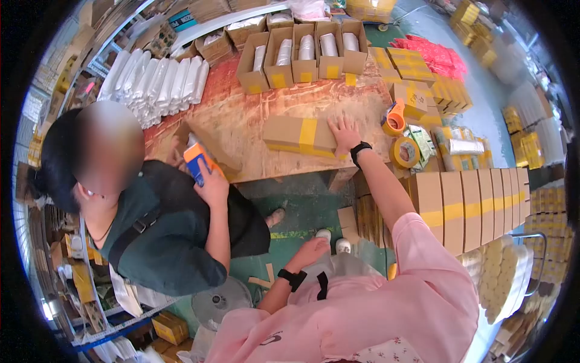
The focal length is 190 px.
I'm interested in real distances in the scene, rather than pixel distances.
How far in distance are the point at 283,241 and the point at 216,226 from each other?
1.028 m

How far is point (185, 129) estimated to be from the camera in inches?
24.71

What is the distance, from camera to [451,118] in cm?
141.1

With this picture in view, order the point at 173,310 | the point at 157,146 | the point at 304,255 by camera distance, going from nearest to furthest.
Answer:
the point at 304,255
the point at 157,146
the point at 173,310

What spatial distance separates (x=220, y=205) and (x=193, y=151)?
0.593ft

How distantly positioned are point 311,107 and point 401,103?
1.247 feet

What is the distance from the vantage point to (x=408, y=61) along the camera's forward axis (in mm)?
957

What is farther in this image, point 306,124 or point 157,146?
point 157,146

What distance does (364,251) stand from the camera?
4.382ft

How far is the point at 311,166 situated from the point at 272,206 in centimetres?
87.6

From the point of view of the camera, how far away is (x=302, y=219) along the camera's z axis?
144.9cm

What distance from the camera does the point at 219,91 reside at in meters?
0.806

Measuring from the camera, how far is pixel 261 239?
2.799ft

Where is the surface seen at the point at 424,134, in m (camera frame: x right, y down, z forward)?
(0.605, -0.241, 0.709)

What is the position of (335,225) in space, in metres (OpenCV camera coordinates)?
(0.304, 0.318, 1.417)

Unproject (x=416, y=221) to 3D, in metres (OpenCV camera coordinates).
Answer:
(0.208, 0.063, 0.271)

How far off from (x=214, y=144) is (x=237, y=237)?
420 millimetres

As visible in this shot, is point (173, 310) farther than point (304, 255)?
Yes

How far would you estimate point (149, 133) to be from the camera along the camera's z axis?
2.844ft

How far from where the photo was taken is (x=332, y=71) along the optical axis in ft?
2.321

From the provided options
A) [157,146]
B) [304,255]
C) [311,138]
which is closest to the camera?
[304,255]

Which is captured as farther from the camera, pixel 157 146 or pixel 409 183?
pixel 157 146

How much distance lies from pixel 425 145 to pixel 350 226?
2.851ft
